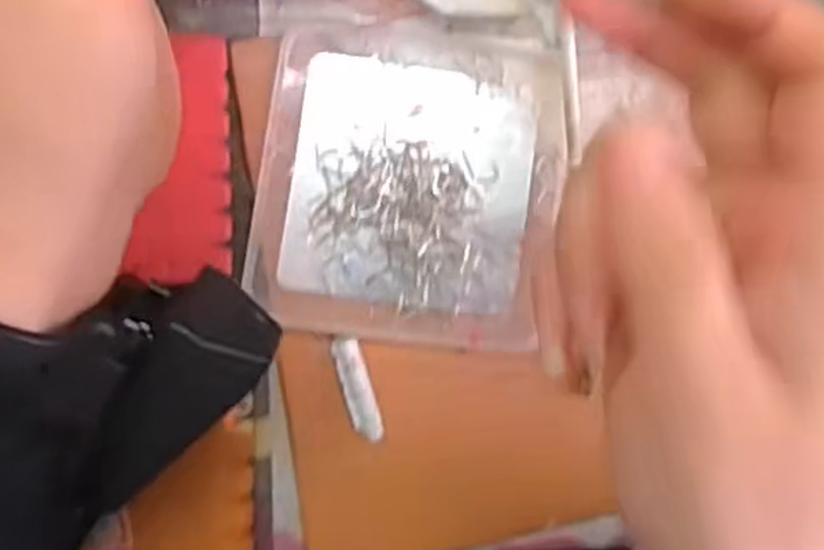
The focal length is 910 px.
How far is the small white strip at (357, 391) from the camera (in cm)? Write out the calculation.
Edges: (342, 337), (373, 444)
Actual span: about 3.8 cm
Apparent span = sqrt((373 - 342)^2 + (444 - 337)^2) = 111 px
Depth = focal length * actual span / apparent span = 910 * 3.8 / 111 = 31.2 cm
